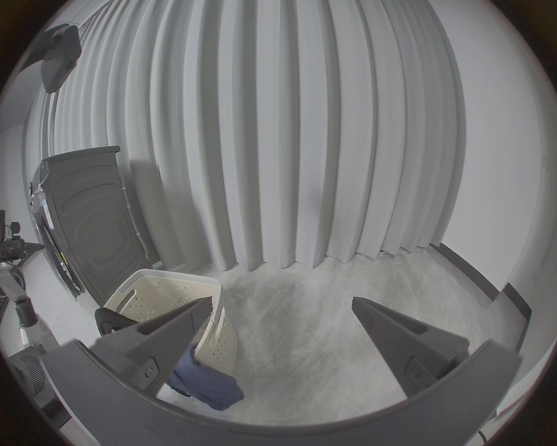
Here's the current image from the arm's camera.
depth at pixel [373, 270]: 883 mm.
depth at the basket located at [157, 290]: 456 mm.
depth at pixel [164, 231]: 826 mm.
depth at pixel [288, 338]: 543 mm.
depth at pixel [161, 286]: 446 mm.
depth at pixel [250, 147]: 670 mm.
